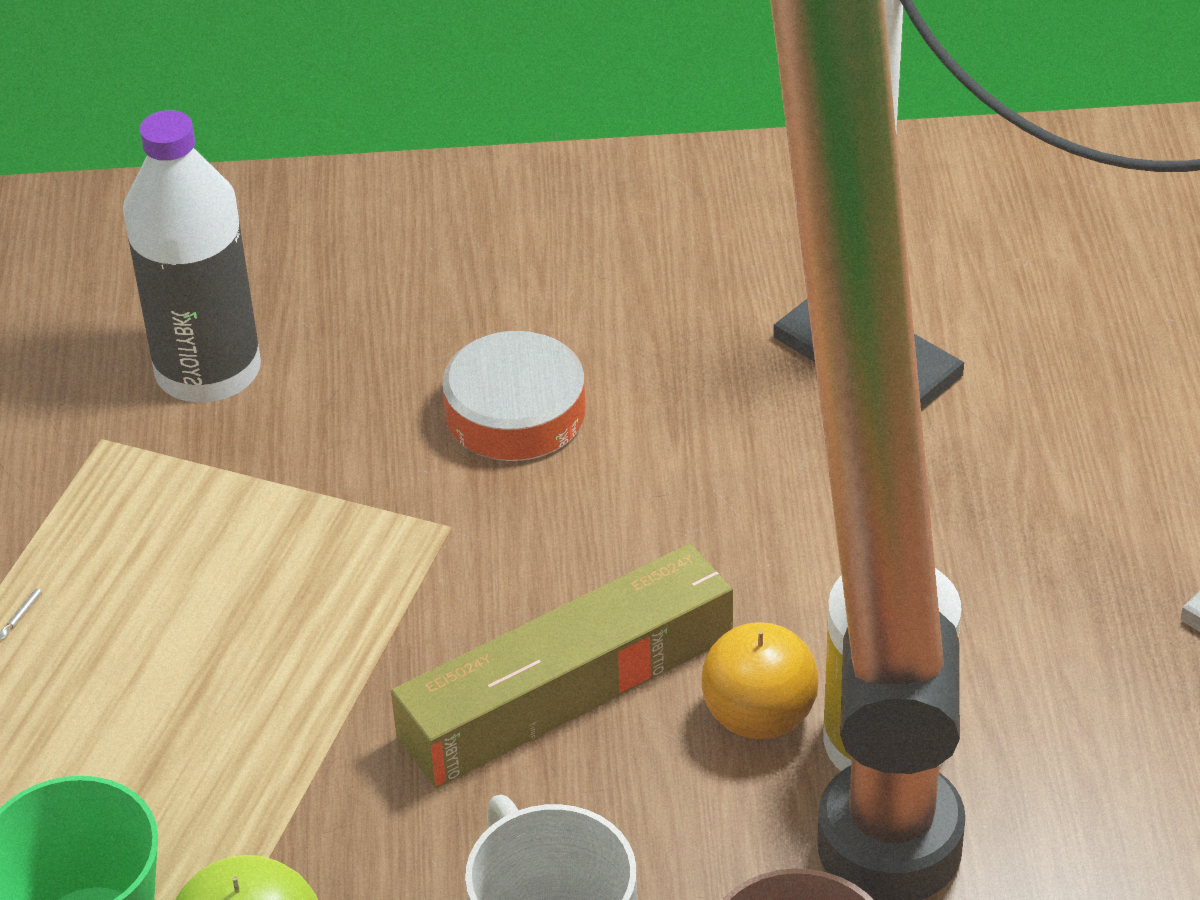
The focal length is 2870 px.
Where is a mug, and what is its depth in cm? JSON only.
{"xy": [549, 856], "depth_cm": 143.4}
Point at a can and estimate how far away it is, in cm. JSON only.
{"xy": [514, 395], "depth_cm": 170.8}
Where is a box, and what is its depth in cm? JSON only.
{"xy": [561, 664], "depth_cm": 154.9}
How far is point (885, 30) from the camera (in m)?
1.13
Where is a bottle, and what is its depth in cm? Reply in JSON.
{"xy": [190, 267], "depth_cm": 168.5}
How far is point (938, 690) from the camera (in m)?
1.38
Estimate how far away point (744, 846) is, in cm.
151.1
